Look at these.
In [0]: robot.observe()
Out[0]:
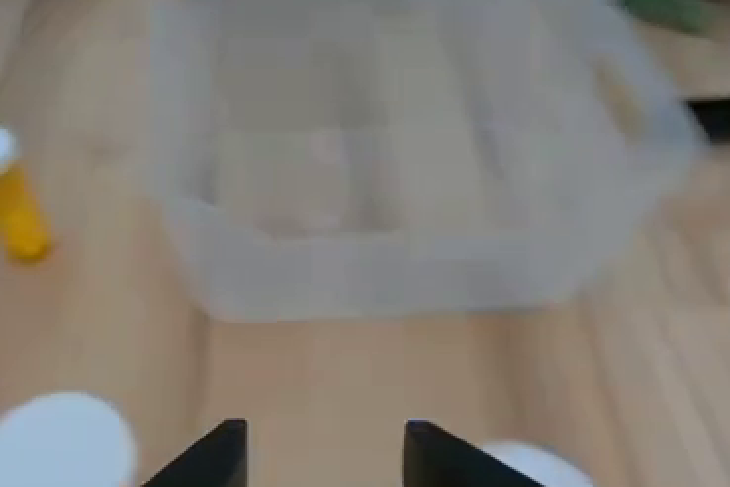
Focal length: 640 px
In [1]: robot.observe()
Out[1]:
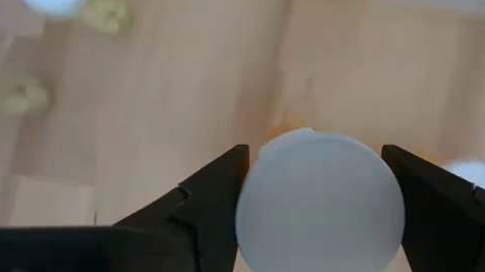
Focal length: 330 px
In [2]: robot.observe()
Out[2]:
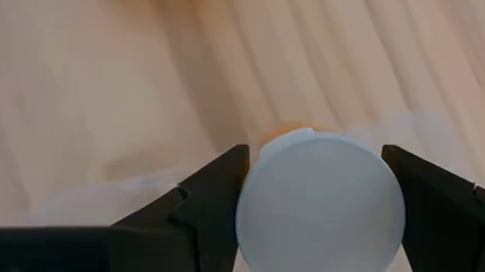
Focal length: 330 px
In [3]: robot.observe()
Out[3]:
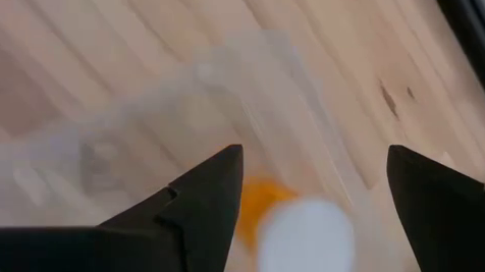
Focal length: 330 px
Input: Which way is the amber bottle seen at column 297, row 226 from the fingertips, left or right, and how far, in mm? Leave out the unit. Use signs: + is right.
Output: -7
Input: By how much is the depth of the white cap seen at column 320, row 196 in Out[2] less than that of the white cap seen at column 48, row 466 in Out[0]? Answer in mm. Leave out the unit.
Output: 95
